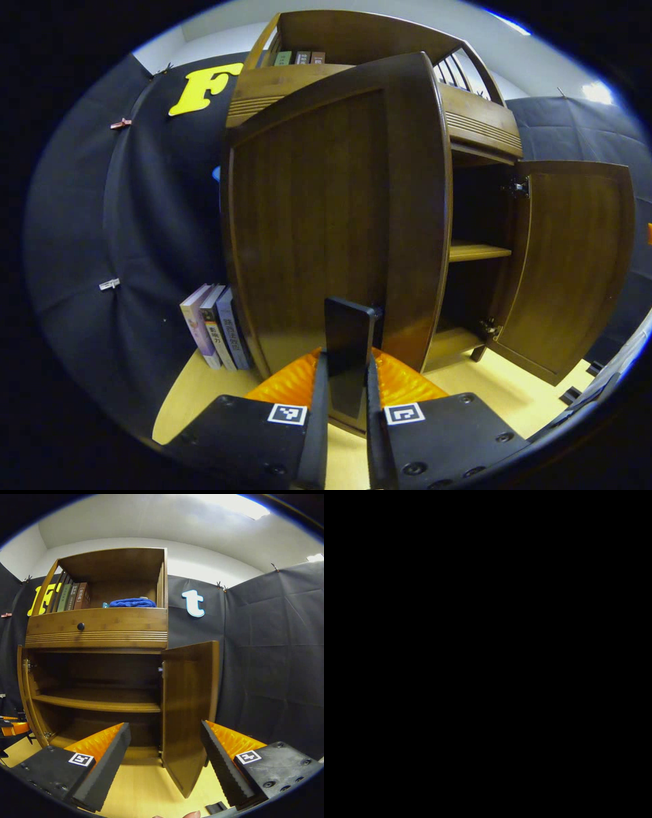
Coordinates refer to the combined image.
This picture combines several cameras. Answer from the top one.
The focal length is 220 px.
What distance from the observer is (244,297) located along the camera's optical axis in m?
0.32

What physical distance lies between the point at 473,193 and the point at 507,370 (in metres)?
0.60

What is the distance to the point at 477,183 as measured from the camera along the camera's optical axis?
44.0 cm

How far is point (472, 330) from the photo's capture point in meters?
0.47

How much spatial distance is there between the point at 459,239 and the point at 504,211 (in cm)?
15.4

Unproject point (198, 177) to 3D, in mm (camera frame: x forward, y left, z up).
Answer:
(644, 459, 269)

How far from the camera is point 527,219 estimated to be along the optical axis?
28.8 centimetres

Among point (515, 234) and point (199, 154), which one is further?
point (199, 154)

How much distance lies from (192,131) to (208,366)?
0.90 meters

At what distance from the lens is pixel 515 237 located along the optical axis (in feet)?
1.07

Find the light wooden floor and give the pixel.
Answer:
(196, 402)

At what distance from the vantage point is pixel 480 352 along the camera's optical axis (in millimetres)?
428

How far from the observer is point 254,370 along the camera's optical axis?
0.52 m

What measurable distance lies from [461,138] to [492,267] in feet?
1.14

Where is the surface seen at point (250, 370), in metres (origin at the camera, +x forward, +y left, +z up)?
(0.514, 0.235, -0.412)

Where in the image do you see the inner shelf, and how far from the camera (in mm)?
(478, 252), 353 mm

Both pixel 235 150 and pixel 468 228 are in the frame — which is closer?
pixel 235 150

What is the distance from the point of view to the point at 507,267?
1.177 feet

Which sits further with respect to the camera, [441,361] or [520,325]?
[441,361]
